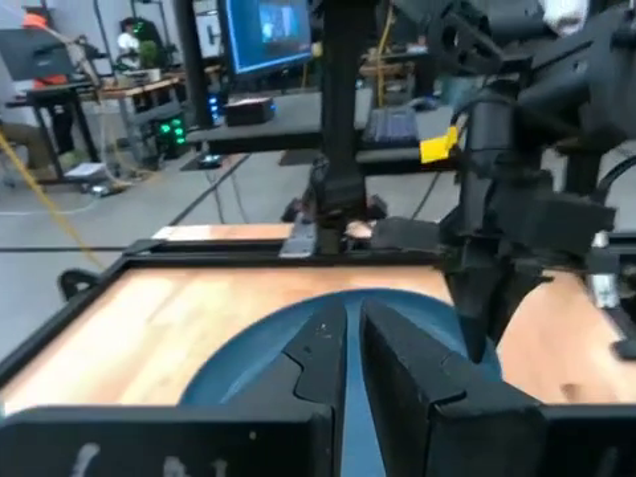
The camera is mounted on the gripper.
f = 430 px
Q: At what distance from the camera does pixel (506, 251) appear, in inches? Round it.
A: 12
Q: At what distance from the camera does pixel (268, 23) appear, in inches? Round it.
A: 44
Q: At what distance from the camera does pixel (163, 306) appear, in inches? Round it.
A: 25
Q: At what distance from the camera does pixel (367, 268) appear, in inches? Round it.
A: 27
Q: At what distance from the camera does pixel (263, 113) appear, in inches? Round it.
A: 44
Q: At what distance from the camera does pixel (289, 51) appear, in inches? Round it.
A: 50
